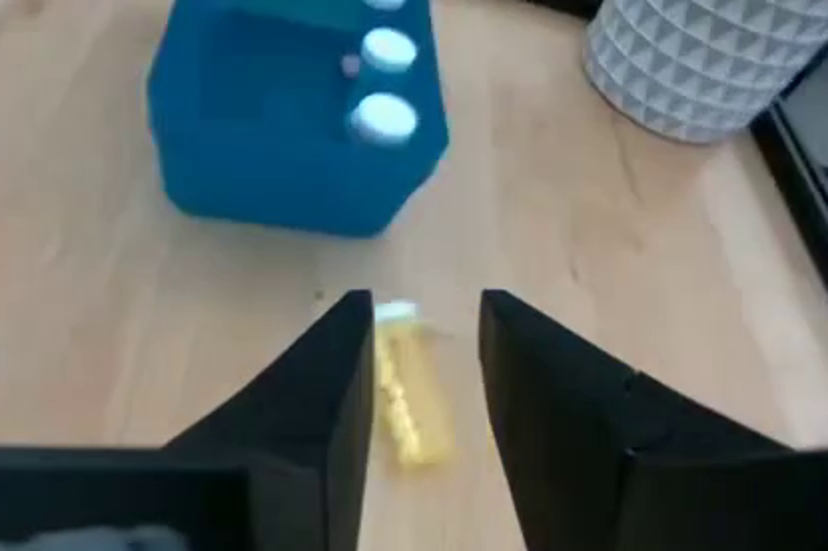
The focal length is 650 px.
<question>Looking at this photo, what's the depth of the blue bin at (264, 160)?
a: 39.8 centimetres
b: 26.2 centimetres
c: 60.4 centimetres</question>
<answer>b: 26.2 centimetres</answer>
<question>In the gripper's frame, where vertically is the round white cap at (388, 50) compared with the gripper's line of pointing?</question>
<answer>Up 1.5 centimetres.</answer>
<question>In the gripper frame, how far must I translate up or down so I'm aligned with the bottle at (410, 392)?
a: down 11.2 centimetres
b: up 11.2 centimetres</question>
<answer>a: down 11.2 centimetres</answer>
<question>If I wanted my jaws lined up with the blue bin at (264, 160), how far would I slide sideways?
a: right 5.1 centimetres
b: left 5.1 centimetres</question>
<answer>b: left 5.1 centimetres</answer>
<question>Would the round white cap at (388, 50) remain out ahead of the end effector after it moves 10 centimetres forward?
a: Yes
b: No</question>
<answer>a: Yes</answer>
<question>I'd like the distance from the camera to the bottle at (410, 392).
a: 16.4 centimetres
b: 10.0 centimetres
c: 26.8 centimetres</question>
<answer>c: 26.8 centimetres</answer>
